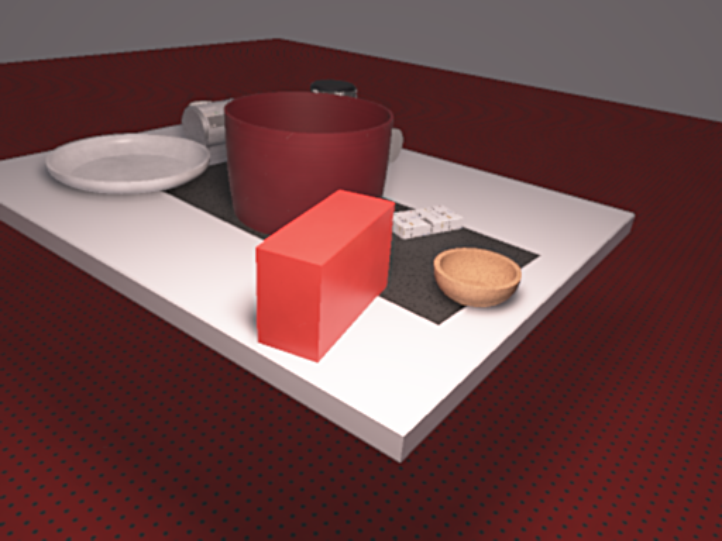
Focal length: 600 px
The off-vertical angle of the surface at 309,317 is 0 deg.
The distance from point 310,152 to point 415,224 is 154 mm.
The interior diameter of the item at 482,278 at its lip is 73 mm.
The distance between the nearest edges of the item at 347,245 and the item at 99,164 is 273 mm.
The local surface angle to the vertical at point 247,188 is 4 deg.
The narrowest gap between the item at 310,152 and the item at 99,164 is 61 mm.
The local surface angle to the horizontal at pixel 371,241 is 90 deg.
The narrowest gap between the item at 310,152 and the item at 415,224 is 11 mm.
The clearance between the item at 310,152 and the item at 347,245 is 70 mm.
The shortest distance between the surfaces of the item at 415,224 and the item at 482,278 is 98 mm.
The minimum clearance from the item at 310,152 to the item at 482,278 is 130 mm.
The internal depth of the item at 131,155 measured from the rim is 23 mm.
